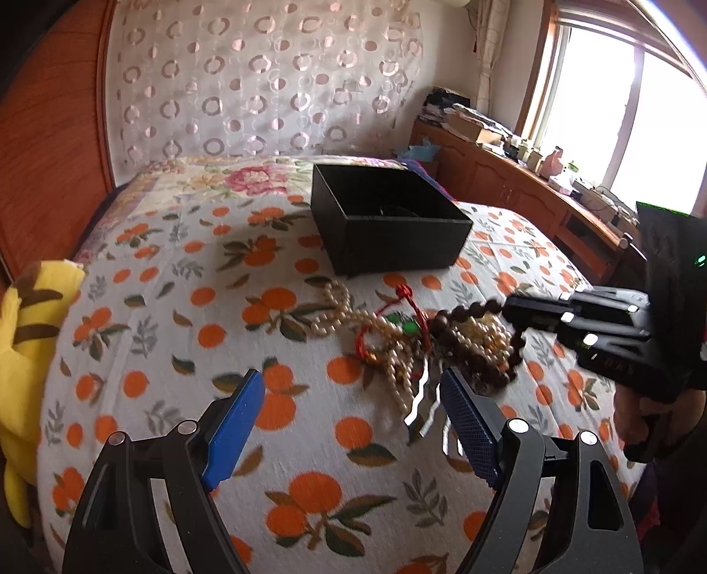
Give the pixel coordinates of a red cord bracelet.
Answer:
(400,318)

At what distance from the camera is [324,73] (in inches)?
56.75

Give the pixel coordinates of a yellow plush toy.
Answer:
(27,353)

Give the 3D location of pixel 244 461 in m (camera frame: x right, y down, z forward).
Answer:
(-0.059, 0.087, 0.120)

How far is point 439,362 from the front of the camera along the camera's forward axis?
0.607 ft

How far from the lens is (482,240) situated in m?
0.330

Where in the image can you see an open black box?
(389,230)

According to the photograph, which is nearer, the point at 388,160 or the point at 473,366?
the point at 473,366

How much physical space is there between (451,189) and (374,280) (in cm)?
183.1

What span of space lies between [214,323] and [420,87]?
2411 mm

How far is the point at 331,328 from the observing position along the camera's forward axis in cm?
18.9

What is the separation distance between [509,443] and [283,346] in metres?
0.147

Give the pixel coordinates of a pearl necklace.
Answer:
(340, 309)

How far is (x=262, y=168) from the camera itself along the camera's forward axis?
42.21 inches

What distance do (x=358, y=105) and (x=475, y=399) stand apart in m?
2.221

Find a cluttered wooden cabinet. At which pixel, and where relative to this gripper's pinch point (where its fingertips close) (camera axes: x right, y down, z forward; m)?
[508,177], offset (0.902, -0.750, 1.143)

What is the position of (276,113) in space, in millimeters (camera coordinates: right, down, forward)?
(-556, -1357, 1578)

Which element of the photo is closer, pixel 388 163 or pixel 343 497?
pixel 343 497

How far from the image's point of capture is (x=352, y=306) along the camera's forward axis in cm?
21.2

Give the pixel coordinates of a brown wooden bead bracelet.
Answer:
(460,345)

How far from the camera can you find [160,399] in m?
0.130

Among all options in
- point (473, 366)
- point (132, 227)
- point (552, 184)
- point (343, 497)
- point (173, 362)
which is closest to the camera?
point (343, 497)

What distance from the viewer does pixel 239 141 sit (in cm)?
163.0
